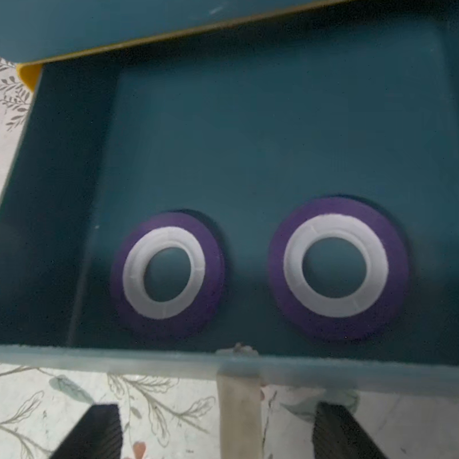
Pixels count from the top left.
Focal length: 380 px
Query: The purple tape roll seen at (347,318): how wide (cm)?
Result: Measured across, the purple tape roll seen at (347,318) comes to 5.5 centimetres.
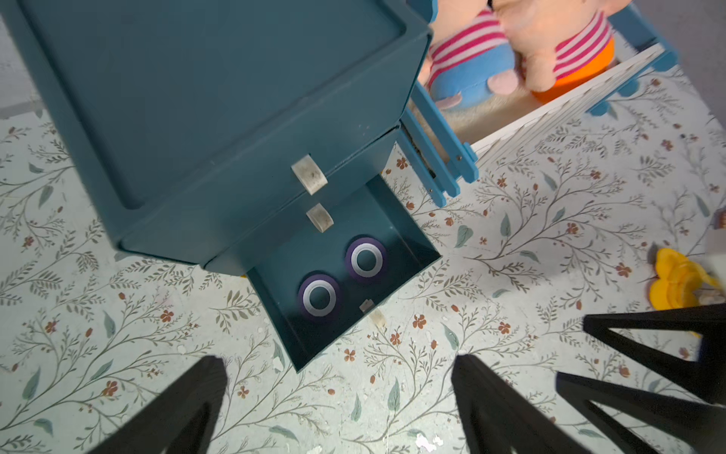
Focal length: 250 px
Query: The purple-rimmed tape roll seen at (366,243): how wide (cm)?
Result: Measured across, the purple-rimmed tape roll seen at (366,243) comes to 5.2 centimetres.
